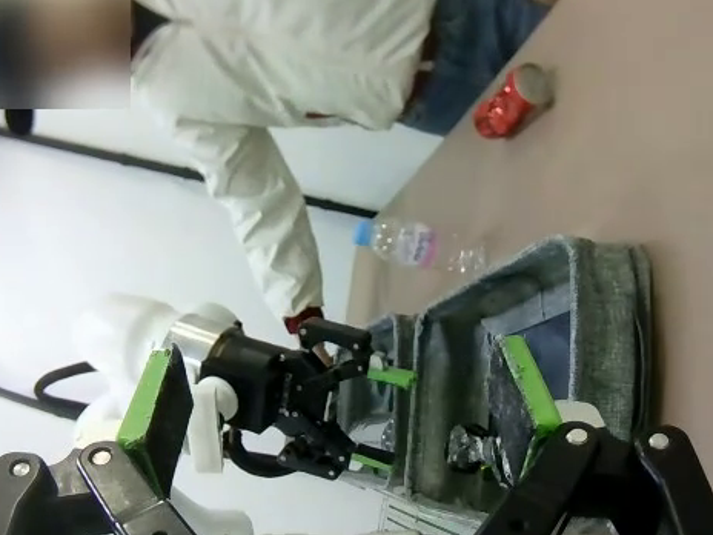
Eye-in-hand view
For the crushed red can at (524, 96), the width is 4.6 cm.
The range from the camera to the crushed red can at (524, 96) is 58.4 cm.
